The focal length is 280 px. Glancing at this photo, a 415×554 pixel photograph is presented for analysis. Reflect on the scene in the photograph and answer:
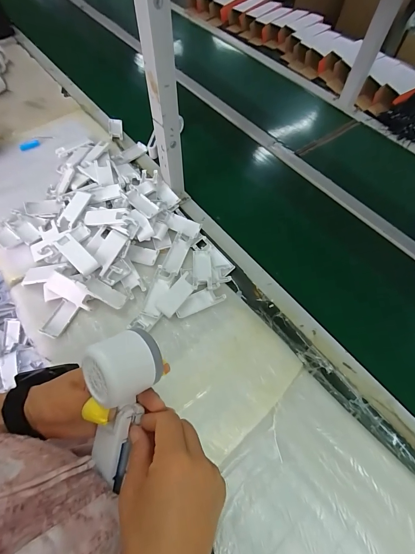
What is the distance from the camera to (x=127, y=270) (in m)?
0.586

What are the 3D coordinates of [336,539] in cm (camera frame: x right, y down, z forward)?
(18.6, 37.8, 40.1)

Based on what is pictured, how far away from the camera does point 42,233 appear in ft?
1.997

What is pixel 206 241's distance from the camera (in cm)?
63.4

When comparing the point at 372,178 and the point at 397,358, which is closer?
the point at 397,358

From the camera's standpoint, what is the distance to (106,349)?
24.5 cm

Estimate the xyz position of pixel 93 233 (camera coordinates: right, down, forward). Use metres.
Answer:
(-0.239, -0.090, 0.582)

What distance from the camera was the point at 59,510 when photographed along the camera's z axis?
0.207 meters

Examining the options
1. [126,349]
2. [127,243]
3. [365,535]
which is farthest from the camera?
[127,243]

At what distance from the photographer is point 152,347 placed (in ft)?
0.884

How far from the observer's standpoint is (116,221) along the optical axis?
0.583 metres

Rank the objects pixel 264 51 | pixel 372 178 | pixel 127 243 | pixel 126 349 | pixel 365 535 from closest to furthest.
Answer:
1. pixel 126 349
2. pixel 365 535
3. pixel 127 243
4. pixel 372 178
5. pixel 264 51

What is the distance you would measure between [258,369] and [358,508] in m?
0.239

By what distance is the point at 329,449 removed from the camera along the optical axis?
44.5cm

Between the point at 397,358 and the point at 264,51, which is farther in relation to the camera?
the point at 264,51

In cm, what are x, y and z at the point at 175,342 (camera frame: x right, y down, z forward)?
(-6.0, 12.3, 52.6)

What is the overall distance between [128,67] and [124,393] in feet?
4.741

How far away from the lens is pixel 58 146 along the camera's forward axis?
2.551 ft

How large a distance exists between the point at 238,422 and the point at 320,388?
6.38 inches

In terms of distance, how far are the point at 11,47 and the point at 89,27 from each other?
417 millimetres

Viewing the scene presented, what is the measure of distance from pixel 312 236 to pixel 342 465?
55.1 centimetres

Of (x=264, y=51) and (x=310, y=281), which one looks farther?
(x=264, y=51)

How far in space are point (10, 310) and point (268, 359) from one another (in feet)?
2.361
